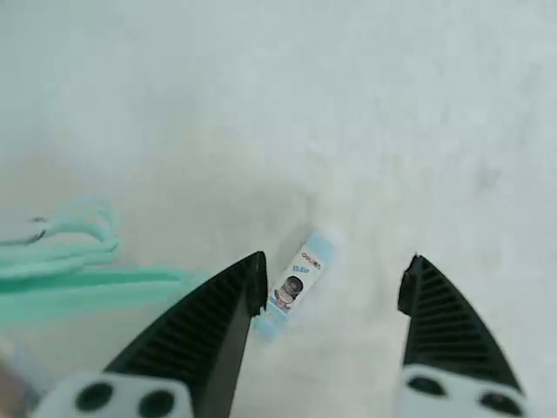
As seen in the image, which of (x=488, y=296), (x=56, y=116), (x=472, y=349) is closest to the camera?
(x=472, y=349)

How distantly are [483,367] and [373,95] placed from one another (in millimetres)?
176

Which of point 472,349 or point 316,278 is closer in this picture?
point 472,349

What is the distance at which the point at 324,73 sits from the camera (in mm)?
233

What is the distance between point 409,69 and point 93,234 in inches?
8.86

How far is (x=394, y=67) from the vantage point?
223 mm

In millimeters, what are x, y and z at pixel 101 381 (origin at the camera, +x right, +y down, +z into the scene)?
(-35, 32, 74)

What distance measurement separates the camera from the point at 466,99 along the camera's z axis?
0.696 feet

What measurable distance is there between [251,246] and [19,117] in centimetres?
20.3

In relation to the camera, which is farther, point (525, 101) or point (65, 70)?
point (65, 70)

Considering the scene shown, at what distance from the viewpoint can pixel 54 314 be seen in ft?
0.886

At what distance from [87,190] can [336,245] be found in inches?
6.84

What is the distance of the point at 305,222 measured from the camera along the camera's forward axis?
0.749 ft

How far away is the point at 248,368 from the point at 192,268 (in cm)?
6.9

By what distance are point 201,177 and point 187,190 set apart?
0.012 meters

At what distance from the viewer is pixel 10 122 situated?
290mm

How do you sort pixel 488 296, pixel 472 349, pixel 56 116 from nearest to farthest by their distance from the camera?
pixel 472 349, pixel 488 296, pixel 56 116

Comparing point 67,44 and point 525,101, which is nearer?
point 525,101

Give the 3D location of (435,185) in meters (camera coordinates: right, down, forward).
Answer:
(0.080, -0.013, 0.212)

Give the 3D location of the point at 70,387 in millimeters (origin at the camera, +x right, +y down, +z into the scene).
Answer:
(-40, 33, 72)

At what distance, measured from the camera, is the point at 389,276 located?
0.705 feet

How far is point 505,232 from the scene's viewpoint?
0.664 ft

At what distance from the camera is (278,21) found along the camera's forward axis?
243mm
